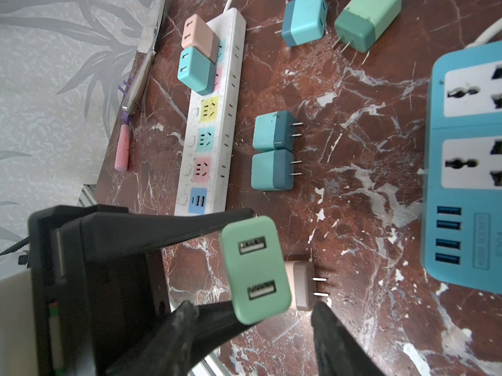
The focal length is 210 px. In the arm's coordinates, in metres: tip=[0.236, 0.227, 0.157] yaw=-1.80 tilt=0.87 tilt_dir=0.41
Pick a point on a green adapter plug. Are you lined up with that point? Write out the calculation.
Green adapter plug: at (254, 263)
Where the gripper would land if lowered straight down: (251, 310)
Gap right in the image: about 0.005 m
Gap up in the image: about 0.020 m
Image right, in the arm's axes = (cos(yaw), sin(yaw)) = (cos(-1.80), sin(-1.80)) = (-0.227, -0.974)
Image up, in the arm's axes = (-sin(yaw), cos(yaw)) = (0.974, -0.227)
Move = gap right * image right + gap up * image up = 0.005 * (-0.227, -0.974) + 0.020 * (0.974, -0.227) = (0.018, -0.009) m
Goal = tip + move = (0.236, 0.227) + (0.018, -0.009) = (0.254, 0.218) m
Distance to move = sqrt(0.018^2 + (-0.009)^2) = 0.02012 m
Lined up (within 0.02 m)? 0.02012 >= 0.02, so no
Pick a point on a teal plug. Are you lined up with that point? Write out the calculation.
Teal plug: at (195, 67)
Where the gripper would land if lowered straight down: (251, 310)
Gap right in the image: about -0.145 m
Gap up in the image: about 0.237 m
Image right, in the arm's axes = (cos(yaw), sin(yaw)) = (cos(-1.80), sin(-1.80)) = (-0.227, -0.974)
Image up, in the arm's axes = (-sin(yaw), cos(yaw)) = (0.974, -0.227)
Move = gap right * image right + gap up * image up = -0.145 * (-0.227, -0.974) + 0.237 * (0.974, -0.227) = (0.264, 0.087) m
Goal = tip + move = (0.236, 0.227) + (0.264, 0.087) = (0.500, 0.314) m
Distance to move = sqrt(0.264^2 + 0.087^2) = 0.278 m
Lined up (within 0.02 m)? 0.278 >= 0.02, so no
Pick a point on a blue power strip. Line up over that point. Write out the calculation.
Blue power strip: at (476, 251)
Where the gripper would land if lowered straight down: (251, 310)
Gap right in the image: about 0.097 m
Gap up in the image: about 0.023 m
Image right, in the arm's axes = (cos(yaw), sin(yaw)) = (cos(-1.80), sin(-1.80)) = (-0.227, -0.974)
Image up, in the arm's axes = (-sin(yaw), cos(yaw)) = (0.974, -0.227)
Move = gap right * image right + gap up * image up = 0.097 * (-0.227, -0.974) + 0.023 * (0.974, -0.227) = (0.000, -0.100) m
Goal = tip + move = (0.236, 0.227) + (0.000, -0.100) = (0.236, 0.127) m
Distance to move = sqrt(0.000^2 + (-0.100)^2) = 0.100 m
Lined up before the move (within 0.02 m)? 0.100 >= 0.02, so no
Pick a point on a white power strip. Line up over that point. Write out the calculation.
White power strip: at (212, 108)
Where the gripper would land if lowered straight down: (251, 310)
Gap right in the image: about -0.149 m
Gap up in the image: about 0.200 m
Image right, in the arm's axes = (cos(yaw), sin(yaw)) = (cos(-1.80), sin(-1.80)) = (-0.227, -0.974)
Image up, in the arm's axes = (-sin(yaw), cos(yaw)) = (0.974, -0.227)
Move = gap right * image right + gap up * image up = -0.149 * (-0.227, -0.974) + 0.200 * (0.974, -0.227) = (0.229, 0.100) m
Goal = tip + move = (0.236, 0.227) + (0.229, 0.100) = (0.465, 0.327) m
Distance to move = sqrt(0.229^2 + 0.100^2) = 0.250 m
Lined up before the move (within 0.02 m)? 0.250 >= 0.02, so no
